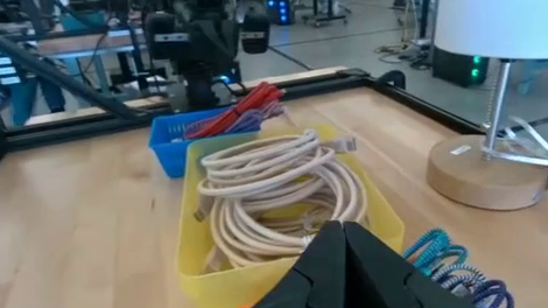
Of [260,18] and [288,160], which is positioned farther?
[260,18]

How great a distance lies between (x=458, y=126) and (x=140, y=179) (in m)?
0.50

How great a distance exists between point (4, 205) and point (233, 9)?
42.6cm

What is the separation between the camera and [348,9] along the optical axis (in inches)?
213.24

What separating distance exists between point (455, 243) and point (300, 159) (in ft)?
0.60

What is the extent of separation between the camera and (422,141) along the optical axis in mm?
581

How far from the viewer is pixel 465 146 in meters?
0.49

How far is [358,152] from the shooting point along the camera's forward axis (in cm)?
57.3

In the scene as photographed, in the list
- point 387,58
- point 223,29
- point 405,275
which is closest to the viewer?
point 405,275

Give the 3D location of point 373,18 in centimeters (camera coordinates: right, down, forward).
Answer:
(141.0, -190.6, 529.8)

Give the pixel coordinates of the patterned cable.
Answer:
(449, 265)

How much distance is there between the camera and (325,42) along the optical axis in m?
4.55

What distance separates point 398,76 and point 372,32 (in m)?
4.41

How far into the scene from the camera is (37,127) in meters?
0.74

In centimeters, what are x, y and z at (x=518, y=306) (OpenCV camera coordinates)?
(20.5, 12.8, 29.3)

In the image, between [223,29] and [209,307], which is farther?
[223,29]

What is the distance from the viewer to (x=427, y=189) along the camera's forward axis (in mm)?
463

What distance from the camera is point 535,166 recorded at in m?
0.42
